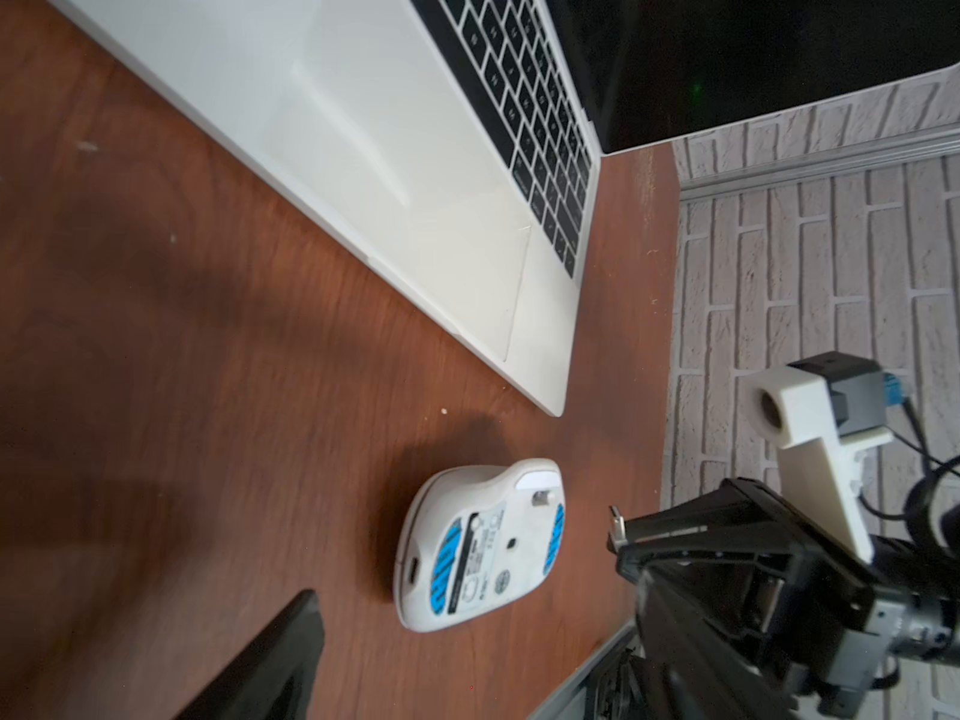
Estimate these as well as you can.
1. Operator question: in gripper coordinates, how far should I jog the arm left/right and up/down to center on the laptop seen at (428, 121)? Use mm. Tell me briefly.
You'd move 22 mm to the left and 98 mm up.
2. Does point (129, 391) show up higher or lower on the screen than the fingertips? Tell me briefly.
In the photo, point (129, 391) appears higher than the fingertips.
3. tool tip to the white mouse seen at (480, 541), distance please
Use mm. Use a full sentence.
The gap between the jaw tips and the white mouse seen at (480, 541) is about 63 mm.
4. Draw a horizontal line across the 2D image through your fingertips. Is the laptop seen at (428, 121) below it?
No.
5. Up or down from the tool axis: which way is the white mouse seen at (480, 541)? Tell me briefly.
It's down in the gripper's frame.
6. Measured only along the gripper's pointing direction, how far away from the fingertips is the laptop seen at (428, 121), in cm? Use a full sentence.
Measured along the approach axis, the fingertips are short of the laptop seen at (428, 121) by 11.7 cm.
